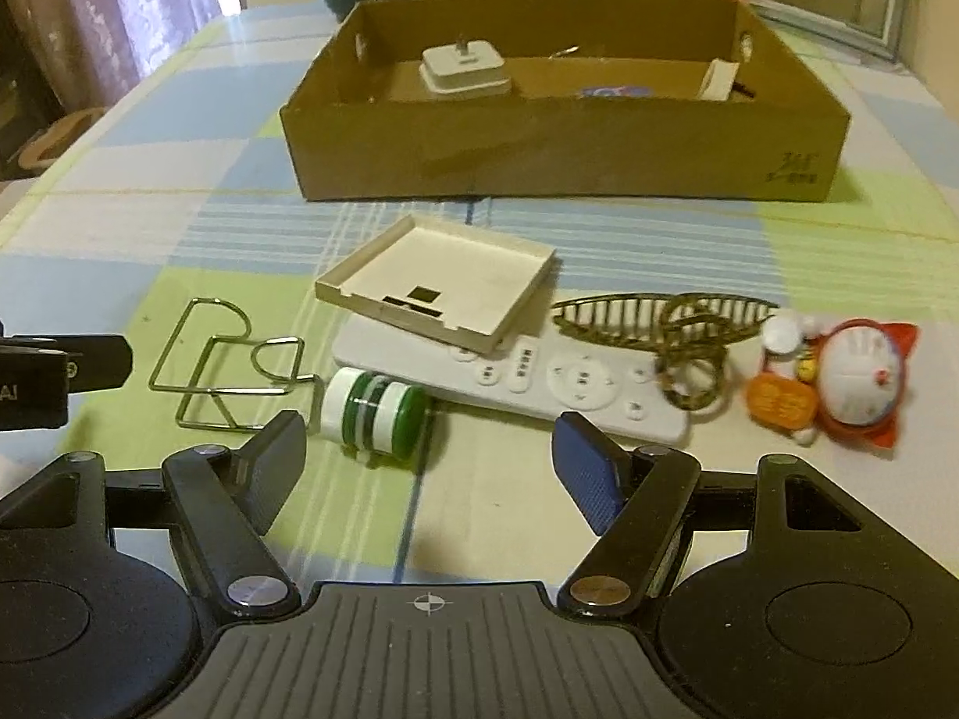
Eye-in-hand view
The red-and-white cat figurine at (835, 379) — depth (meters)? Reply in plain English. The red-and-white cat figurine at (835, 379) has a depth from the camera of 0.182 m.
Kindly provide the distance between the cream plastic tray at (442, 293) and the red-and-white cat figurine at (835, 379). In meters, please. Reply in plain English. The Euclidean distance from the cream plastic tray at (442, 293) to the red-and-white cat figurine at (835, 379) measures 0.173 m.
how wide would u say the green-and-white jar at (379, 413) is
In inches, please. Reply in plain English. For the green-and-white jar at (379, 413), the width is 1.6 in.
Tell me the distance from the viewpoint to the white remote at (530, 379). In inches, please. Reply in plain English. Seen from the camera, the white remote at (530, 379) lies at a depth of 8.8 in.
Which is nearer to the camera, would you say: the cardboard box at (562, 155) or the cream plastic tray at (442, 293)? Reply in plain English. When the cardboard box at (562, 155) and the cream plastic tray at (442, 293) are compared by distance to the camera, the closer is the cream plastic tray.
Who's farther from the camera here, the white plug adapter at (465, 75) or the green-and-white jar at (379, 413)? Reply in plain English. Checking the white plug adapter at (465, 75) against the green-and-white jar at (379, 413), the farther from the camera turns out to be the white plug adapter.
